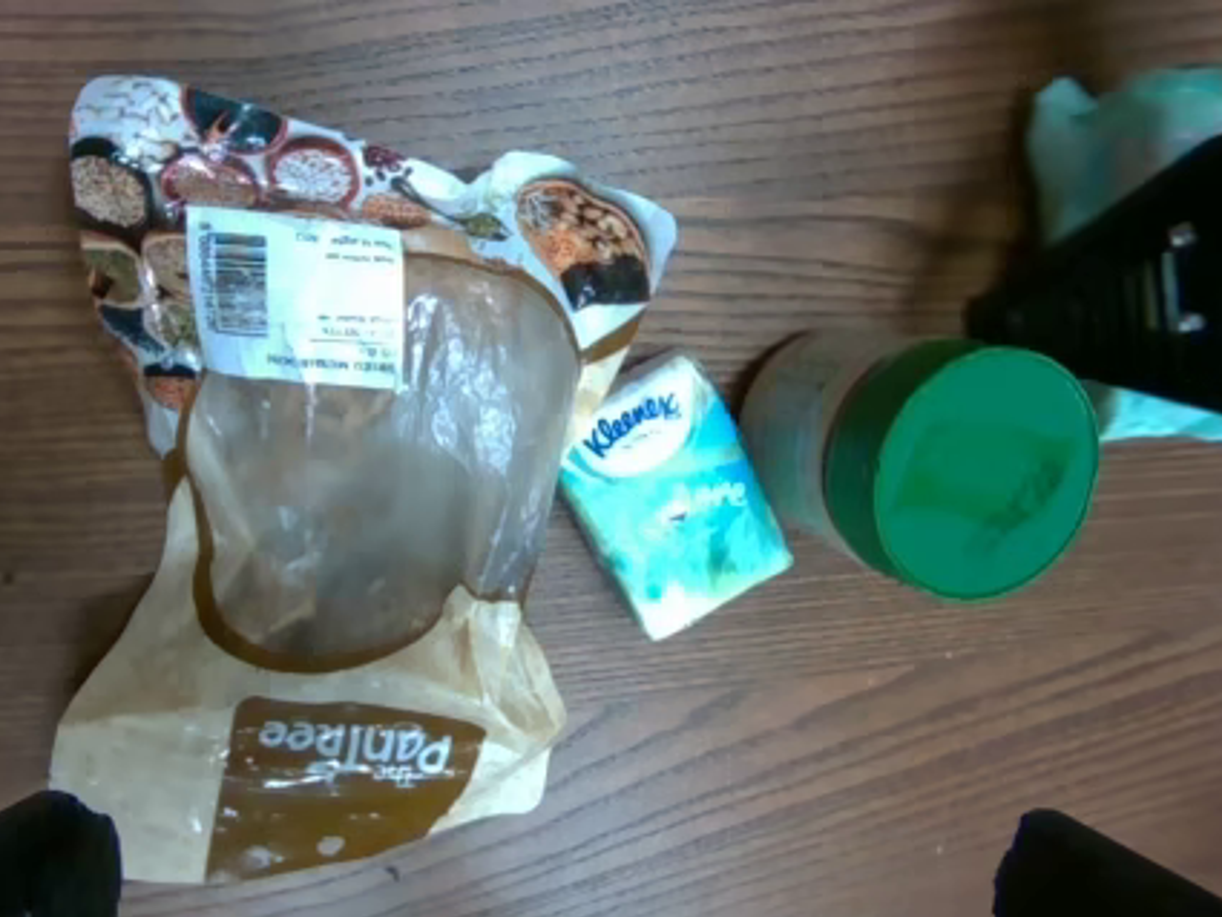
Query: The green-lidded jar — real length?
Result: My estimate is 0.095 m.
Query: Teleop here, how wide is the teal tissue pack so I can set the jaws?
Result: The teal tissue pack: about 0.052 m.
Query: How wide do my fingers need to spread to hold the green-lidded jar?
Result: Around 0.061 m across.
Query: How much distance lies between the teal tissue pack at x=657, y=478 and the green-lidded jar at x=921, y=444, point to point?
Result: They're about 0.076 m apart.
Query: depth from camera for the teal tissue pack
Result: Its depth is about 0.275 m.
